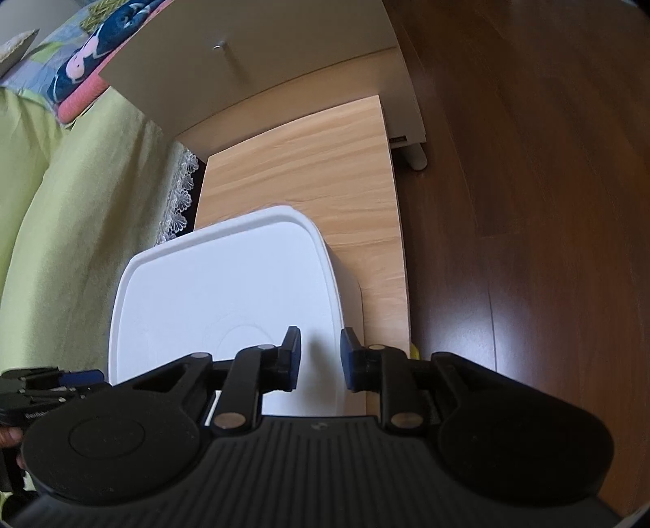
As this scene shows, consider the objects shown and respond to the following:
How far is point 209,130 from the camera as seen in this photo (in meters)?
0.46

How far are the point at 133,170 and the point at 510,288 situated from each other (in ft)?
2.39

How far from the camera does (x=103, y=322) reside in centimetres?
43.2

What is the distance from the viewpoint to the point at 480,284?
0.43 m

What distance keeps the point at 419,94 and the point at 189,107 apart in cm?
53.9

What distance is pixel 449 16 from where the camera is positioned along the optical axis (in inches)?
30.03

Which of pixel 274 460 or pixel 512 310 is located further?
pixel 512 310

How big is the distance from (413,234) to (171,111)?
46.5cm

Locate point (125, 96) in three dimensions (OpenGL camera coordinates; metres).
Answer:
(-0.311, 0.267, -0.362)

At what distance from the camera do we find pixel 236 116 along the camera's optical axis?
431 mm

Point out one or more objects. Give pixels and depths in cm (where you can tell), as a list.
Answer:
- box wall [352,309]
- lid [228,280]
- low cream cabinet [252,69]: 34.6 cm

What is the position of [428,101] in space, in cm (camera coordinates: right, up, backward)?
(26.3, 38.4, -62.0)

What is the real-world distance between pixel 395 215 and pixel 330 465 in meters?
0.30

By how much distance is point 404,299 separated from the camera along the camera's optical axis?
0.29 m

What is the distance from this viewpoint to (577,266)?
1.201 feet

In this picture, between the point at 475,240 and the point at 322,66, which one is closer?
the point at 322,66

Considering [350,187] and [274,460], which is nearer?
[274,460]

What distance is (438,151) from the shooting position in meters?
0.56
